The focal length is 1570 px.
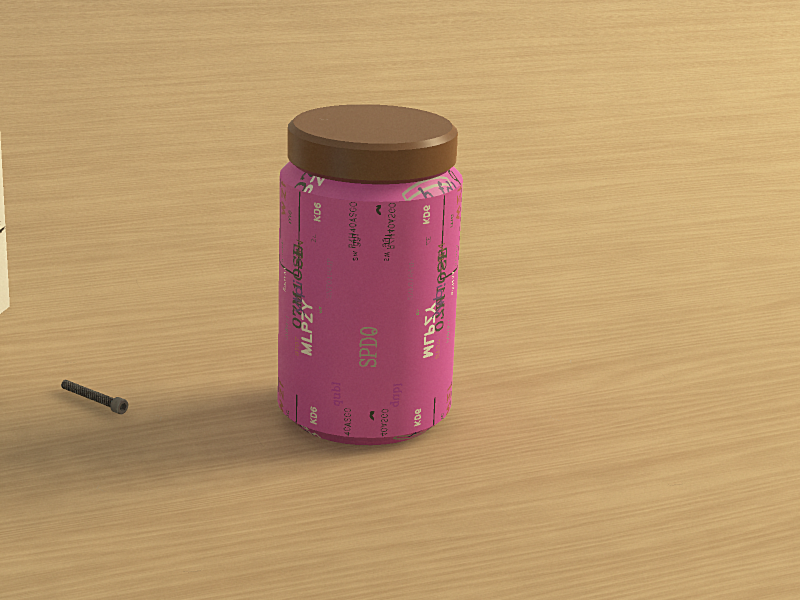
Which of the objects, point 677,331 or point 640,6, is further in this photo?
point 640,6

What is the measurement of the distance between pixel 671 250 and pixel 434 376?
27.7cm

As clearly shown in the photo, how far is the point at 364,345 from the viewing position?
0.576 metres

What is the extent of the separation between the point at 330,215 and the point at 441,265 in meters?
0.047

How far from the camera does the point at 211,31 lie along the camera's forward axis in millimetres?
1349

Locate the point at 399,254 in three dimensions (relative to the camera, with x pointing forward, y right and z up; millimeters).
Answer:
(565, 0, 16)

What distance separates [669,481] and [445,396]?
0.091 m

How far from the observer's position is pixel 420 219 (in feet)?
1.852

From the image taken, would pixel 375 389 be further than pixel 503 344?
No

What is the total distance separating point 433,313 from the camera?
1.911ft

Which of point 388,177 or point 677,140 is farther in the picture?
point 677,140

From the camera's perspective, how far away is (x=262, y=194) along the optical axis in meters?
0.900

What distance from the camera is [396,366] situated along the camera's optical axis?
581 mm

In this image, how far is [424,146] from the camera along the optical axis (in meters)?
0.559

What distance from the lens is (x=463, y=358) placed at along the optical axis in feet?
2.234

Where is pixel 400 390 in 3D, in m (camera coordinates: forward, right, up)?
(0.585, 0.000, -0.034)

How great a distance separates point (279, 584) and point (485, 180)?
482 millimetres

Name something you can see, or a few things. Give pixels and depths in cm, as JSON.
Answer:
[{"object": "bolt", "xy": [98, 397], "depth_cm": 61.9}]
